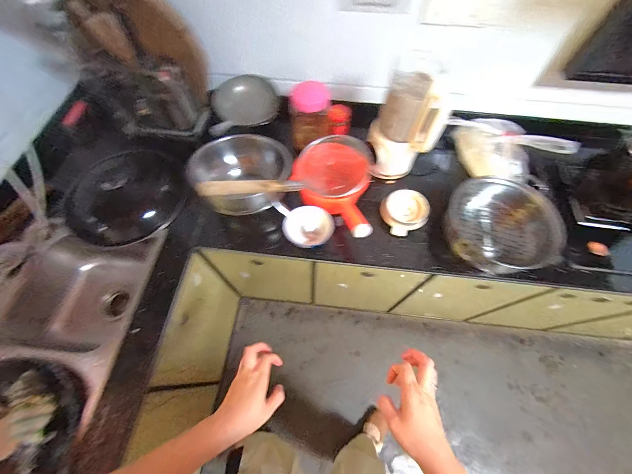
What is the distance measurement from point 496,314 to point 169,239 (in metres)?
1.43

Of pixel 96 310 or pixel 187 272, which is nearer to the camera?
pixel 187 272

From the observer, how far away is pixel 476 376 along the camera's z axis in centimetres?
129.4

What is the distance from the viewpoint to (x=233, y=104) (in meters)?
0.89

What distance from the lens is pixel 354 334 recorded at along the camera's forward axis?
136.9 cm

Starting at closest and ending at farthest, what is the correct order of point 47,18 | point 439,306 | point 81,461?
point 81,461 → point 47,18 → point 439,306

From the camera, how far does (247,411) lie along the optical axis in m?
0.41

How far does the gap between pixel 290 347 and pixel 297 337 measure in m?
0.06

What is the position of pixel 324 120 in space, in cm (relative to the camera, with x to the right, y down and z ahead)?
(2.7, -35.6, 82.5)

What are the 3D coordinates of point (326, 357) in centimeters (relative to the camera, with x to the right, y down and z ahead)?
(5.3, 59.5, 133.4)

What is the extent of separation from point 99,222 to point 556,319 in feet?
5.79

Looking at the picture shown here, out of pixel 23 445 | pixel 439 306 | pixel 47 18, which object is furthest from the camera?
pixel 439 306

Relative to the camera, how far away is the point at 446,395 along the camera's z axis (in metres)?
1.30

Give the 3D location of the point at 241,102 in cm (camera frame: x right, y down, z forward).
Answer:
(-25.0, -45.4, 91.0)

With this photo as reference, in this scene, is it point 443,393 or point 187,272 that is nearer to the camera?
point 187,272

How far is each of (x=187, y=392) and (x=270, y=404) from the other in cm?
57.9

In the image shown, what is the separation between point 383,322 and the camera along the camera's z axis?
1.40 m

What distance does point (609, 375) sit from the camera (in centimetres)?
133.4

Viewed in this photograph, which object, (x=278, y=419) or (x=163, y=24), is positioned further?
(x=278, y=419)

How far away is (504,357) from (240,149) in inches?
59.10

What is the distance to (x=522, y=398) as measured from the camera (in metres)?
1.25

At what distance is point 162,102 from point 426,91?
0.71m

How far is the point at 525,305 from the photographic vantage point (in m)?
1.22
